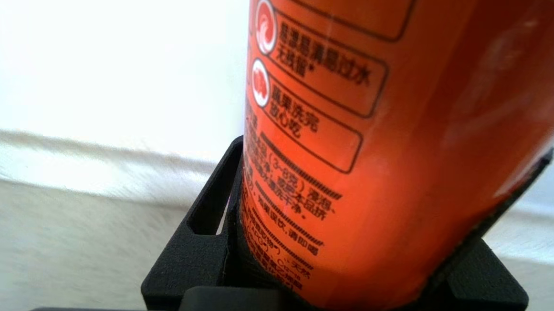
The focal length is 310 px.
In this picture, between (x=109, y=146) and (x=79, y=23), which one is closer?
(x=79, y=23)

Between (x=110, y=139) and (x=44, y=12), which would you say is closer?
(x=44, y=12)

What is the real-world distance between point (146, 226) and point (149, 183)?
34mm

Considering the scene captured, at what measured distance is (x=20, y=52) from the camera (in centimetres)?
19.1

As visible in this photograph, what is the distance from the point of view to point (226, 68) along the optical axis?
17.9cm

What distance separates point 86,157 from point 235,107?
0.14 meters

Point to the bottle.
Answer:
(412, 125)

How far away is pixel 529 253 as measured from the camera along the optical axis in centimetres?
24.6

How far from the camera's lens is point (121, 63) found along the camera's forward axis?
186 mm

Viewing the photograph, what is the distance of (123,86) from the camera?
0.20 metres

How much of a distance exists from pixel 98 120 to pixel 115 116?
15mm

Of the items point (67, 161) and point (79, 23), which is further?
point (67, 161)

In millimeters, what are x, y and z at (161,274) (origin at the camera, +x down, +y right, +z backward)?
(27, -26, -69)

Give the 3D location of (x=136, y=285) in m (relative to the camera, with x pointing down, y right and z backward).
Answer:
(0.089, -0.096, -0.213)

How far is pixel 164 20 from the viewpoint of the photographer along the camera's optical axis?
163 millimetres

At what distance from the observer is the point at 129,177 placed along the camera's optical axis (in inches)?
9.88

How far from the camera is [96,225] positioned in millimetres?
243

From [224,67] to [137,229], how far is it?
14.8 centimetres
